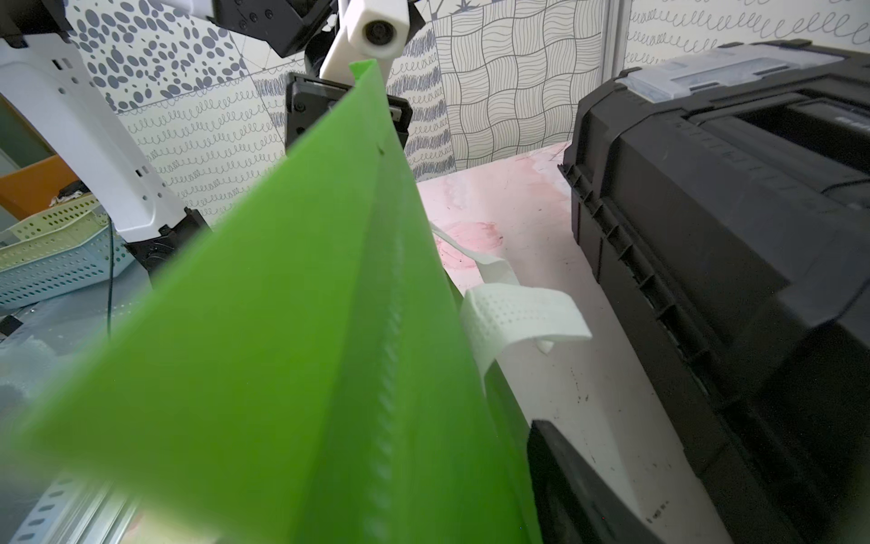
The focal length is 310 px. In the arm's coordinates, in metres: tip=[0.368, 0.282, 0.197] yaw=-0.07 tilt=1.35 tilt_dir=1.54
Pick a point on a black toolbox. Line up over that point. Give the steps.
Black toolbox: pixel (720, 182)
Going straight down, the gripper lands: below the image
Offset right in the image ≈ 0.160 m
Offset up in the image ≈ 0.116 m
Image right, in the arm's axes = (cos(yaw), sin(yaw)) = (cos(-0.07), sin(-0.07)) = (0.998, -0.070)
Image up, in the arm's axes = (-sin(yaw), cos(yaw)) = (0.070, 0.998)
Move = offset right × image right + offset up × image up = 0.160 × (0.998, -0.070) + 0.116 × (0.070, 0.998) = (0.168, 0.105) m
Goal = tip + move = (0.368, 0.282) + (0.168, 0.105) = (0.536, 0.387) m
Distance to move = √(0.168² + 0.105²) = 0.198 m
Already lined up (within 0.02 m)? 0.198 ≥ 0.02, so no
